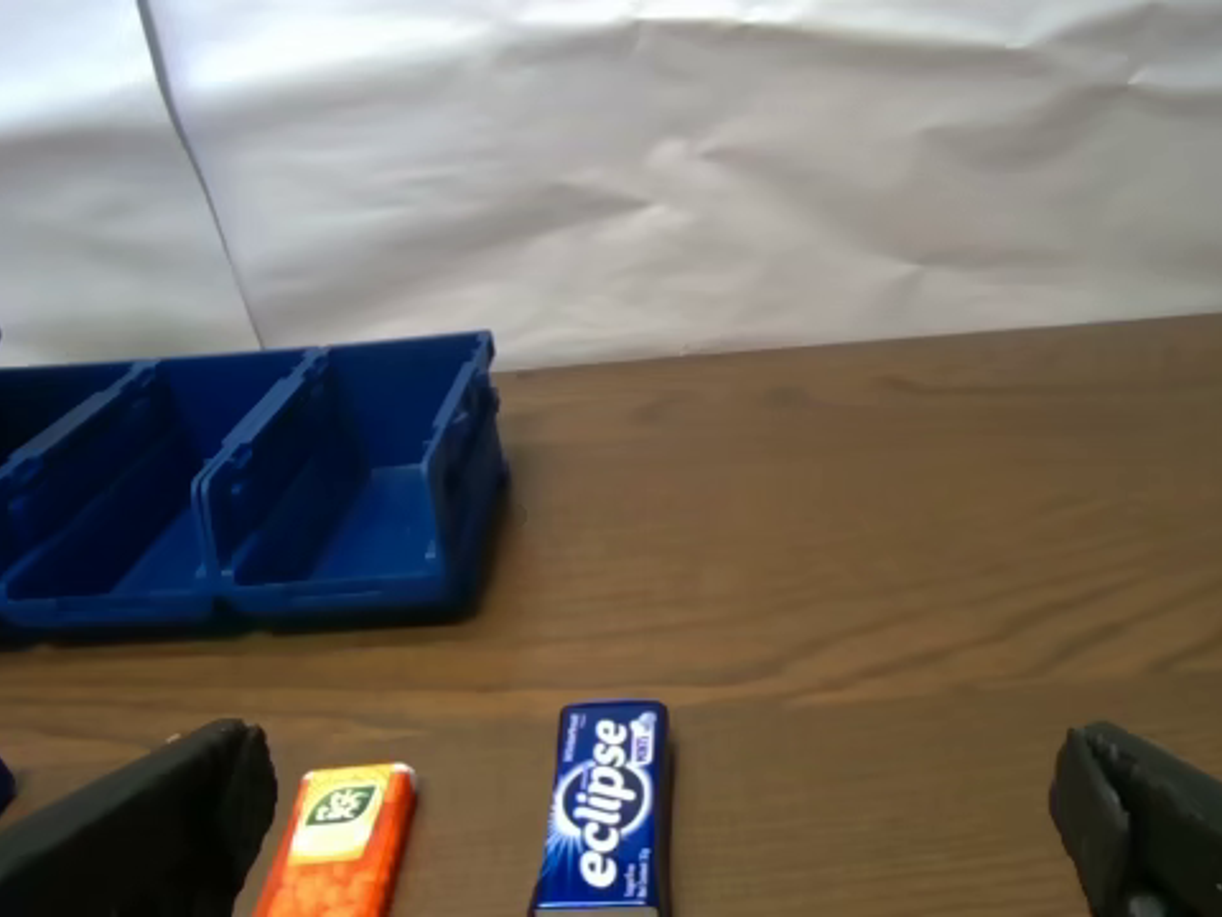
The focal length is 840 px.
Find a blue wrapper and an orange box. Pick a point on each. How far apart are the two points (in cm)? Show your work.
Blue wrapper: at (604, 874), depth ≈ 24.3 cm
Orange box: at (332, 880), depth ≈ 25.4 cm
Offset across the image ≈ 8.5 cm
Depth offset = 25.4 - 24.3 = 1.1 cm
Straight-line distance = √(offset across the image² + depth offset²) = √(8.5² + 1.1²) = 8.6 cm
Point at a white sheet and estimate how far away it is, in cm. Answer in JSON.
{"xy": [604, 177], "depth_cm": 54.3}
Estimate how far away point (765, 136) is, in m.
0.535
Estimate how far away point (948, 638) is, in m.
0.349
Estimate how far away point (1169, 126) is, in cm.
54.5
